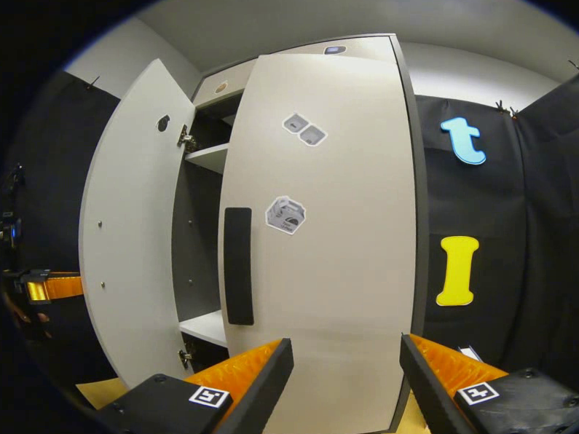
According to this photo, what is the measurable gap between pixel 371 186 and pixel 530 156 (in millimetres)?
949

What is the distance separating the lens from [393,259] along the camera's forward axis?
0.891ft

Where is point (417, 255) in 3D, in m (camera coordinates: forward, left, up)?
(0.262, -0.164, -0.056)

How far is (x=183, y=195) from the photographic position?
0.520 meters

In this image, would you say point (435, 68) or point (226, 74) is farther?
point (435, 68)

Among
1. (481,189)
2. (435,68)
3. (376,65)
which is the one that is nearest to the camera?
(376,65)

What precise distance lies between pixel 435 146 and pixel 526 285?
0.782 m

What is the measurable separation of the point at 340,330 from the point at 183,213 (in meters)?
0.445

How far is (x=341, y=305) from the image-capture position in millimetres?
289

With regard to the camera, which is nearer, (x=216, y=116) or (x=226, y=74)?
(x=226, y=74)

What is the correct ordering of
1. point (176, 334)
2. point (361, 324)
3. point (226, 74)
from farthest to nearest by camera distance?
point (226, 74) → point (176, 334) → point (361, 324)

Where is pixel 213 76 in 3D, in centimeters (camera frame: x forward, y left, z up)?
(52.4, 24.4, 44.9)

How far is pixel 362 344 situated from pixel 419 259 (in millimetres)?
162

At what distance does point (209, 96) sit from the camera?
1.644 feet

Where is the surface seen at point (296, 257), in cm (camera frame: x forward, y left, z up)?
(31.6, -0.9, -6.3)

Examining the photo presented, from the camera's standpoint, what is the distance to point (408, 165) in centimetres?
28.1

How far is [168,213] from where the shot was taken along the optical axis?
476 mm

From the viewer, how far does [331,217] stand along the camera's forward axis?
0.307 metres

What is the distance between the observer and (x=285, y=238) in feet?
1.066

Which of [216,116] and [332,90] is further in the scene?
[216,116]

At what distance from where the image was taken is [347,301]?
0.287 m

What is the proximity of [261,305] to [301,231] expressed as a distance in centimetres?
14.3

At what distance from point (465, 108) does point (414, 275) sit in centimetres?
106.9
